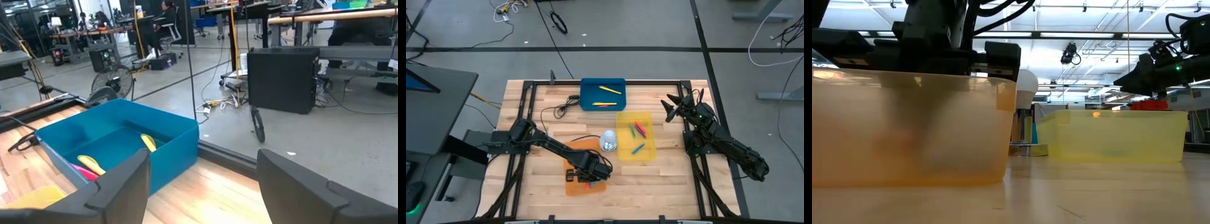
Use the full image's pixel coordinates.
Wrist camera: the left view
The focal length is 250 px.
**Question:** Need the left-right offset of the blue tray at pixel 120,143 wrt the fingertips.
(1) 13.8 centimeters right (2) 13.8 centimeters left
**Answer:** (2) 13.8 centimeters left

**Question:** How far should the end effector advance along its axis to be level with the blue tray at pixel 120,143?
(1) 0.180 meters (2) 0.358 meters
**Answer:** (2) 0.358 meters

